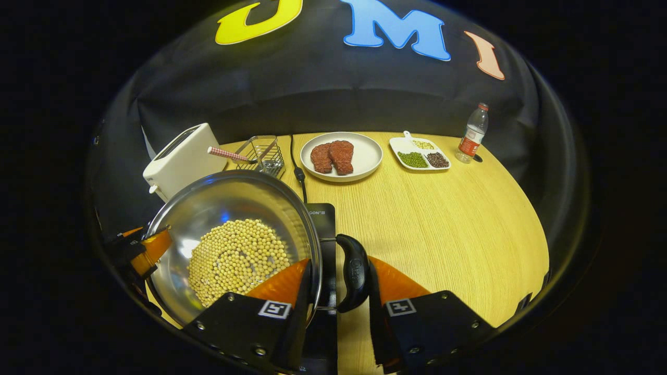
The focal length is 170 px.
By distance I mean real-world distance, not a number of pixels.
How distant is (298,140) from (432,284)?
0.533 m

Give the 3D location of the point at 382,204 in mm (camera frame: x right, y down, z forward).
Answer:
(95, 29, 318)

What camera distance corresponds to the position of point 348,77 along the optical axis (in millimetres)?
368

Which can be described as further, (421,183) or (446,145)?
(446,145)

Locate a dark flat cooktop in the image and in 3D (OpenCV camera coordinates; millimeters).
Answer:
[324, 216], at (-14, 42, 239)

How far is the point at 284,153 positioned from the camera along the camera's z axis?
44.5 centimetres

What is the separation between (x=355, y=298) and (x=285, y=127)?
0.550 metres

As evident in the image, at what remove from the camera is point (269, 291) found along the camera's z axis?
83mm

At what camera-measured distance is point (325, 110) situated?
0.458 m

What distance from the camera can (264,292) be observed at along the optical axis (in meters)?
0.080

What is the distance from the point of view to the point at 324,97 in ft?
1.380

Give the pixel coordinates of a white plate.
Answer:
[364, 155]

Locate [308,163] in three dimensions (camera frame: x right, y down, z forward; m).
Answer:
(-0.061, -0.076, 0.389)

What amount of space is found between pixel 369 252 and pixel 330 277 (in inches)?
3.71

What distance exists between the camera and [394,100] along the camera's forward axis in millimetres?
420

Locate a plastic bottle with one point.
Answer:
(473, 133)

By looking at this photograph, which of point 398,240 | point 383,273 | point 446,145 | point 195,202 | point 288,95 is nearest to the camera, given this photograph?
point 383,273

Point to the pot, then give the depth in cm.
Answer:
(234, 208), 21.1 cm

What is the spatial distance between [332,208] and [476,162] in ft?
1.690

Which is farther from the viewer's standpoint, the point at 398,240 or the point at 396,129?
the point at 396,129

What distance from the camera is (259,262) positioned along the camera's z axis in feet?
0.569
